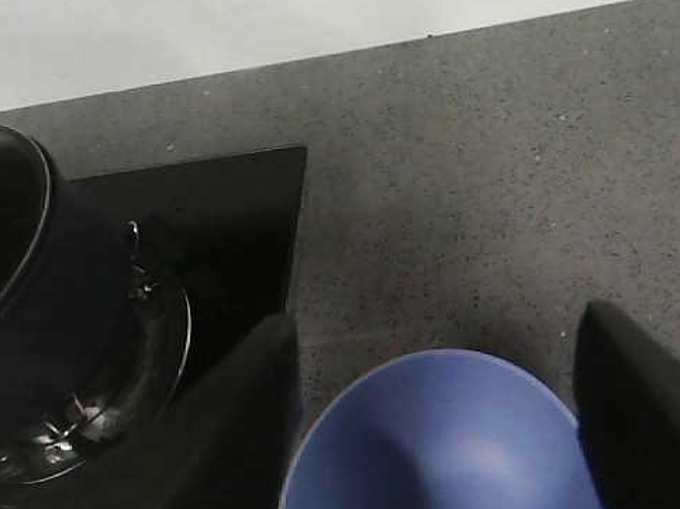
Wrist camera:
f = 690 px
Going 15 cm along the direction the fingers point: short of the pot @ (41,256) still?
=> yes
Work out how far the lighter blue bowl @ (442,446) is from the camera's viewpoint. Give it in centimeters. Digits only.
=> 37.3
Is the gripper more to the left than the pot @ (41,256) is?
=> no
